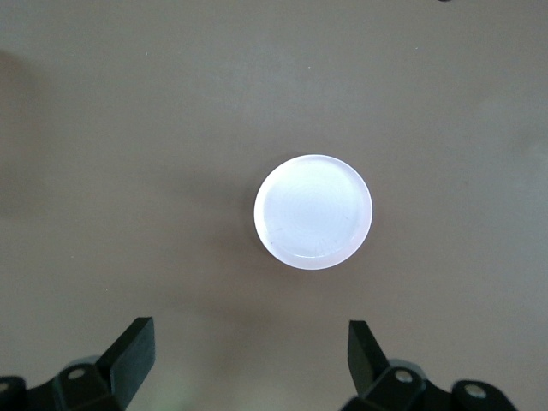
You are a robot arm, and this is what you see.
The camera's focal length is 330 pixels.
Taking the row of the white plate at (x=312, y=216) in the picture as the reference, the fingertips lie below it.
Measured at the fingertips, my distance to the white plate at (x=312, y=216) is 37.9 cm.
